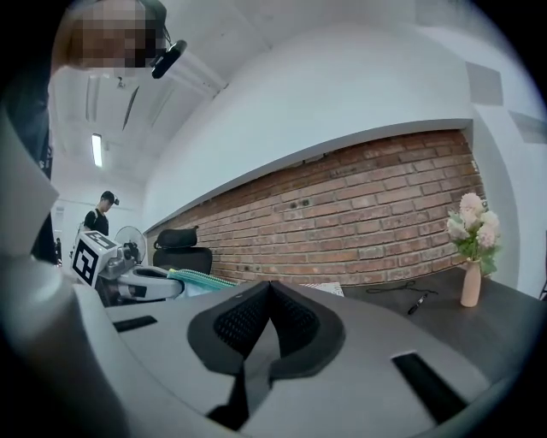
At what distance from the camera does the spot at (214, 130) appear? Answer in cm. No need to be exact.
104 cm.
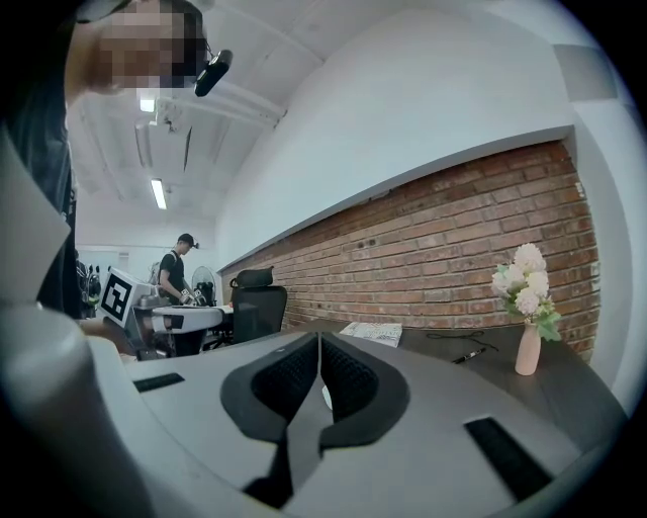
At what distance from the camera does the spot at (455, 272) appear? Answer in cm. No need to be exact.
51 cm.
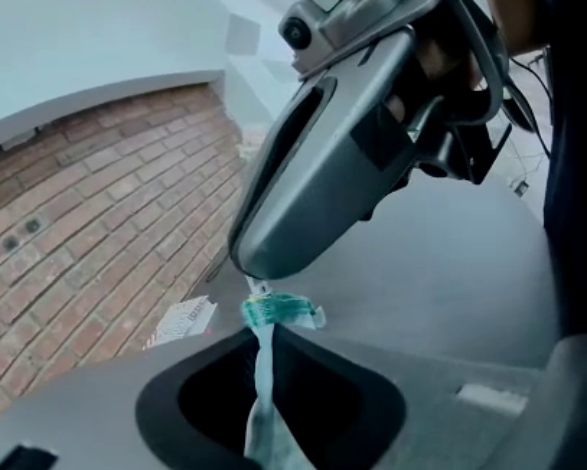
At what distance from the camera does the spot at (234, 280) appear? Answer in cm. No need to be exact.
57 cm.
